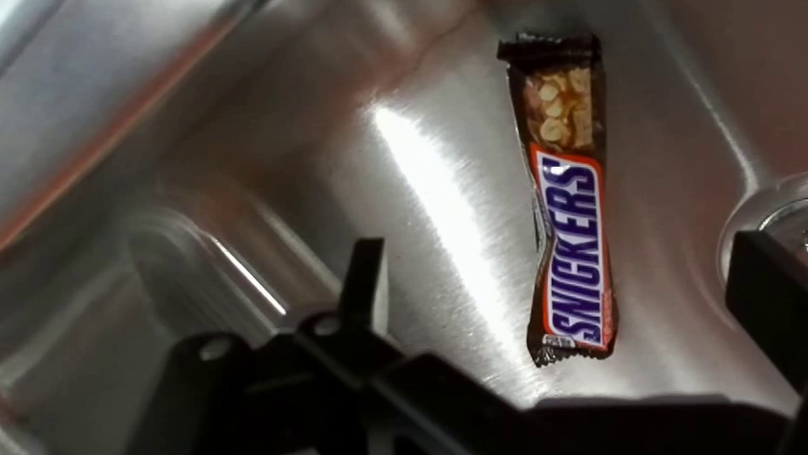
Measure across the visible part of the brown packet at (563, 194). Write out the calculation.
Physical size ≈ 12.0 cm
Endpoints: (548, 38), (580, 354)
Apparent size = √((580 − 548)² + (354 − 38)²) = 318 px
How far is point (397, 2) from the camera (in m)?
0.226
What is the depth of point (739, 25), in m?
0.214
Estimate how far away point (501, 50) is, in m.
0.214
